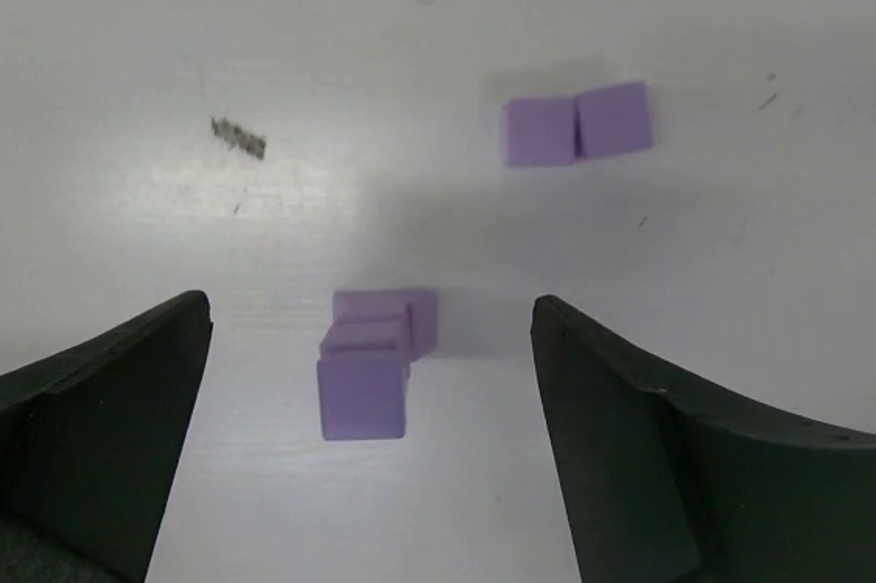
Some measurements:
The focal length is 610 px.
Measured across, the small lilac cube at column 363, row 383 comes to three centimetres.
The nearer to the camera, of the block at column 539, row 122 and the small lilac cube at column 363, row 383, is the small lilac cube.
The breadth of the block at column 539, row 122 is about three centimetres.
